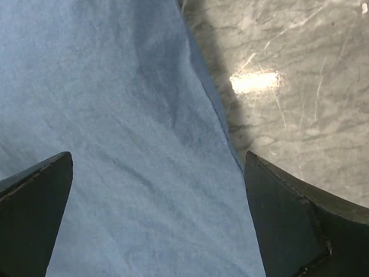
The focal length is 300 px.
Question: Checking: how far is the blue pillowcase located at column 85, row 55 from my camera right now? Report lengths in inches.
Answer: 9.4 inches

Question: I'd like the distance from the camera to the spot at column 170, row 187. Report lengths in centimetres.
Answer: 28.3 centimetres

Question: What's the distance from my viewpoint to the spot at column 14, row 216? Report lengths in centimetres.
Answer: 9.4 centimetres

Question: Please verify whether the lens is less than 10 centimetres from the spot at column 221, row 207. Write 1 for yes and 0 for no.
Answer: 0

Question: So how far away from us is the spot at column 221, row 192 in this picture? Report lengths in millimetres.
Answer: 264 millimetres

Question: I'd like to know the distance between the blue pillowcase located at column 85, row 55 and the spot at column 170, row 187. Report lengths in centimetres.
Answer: 14.0 centimetres

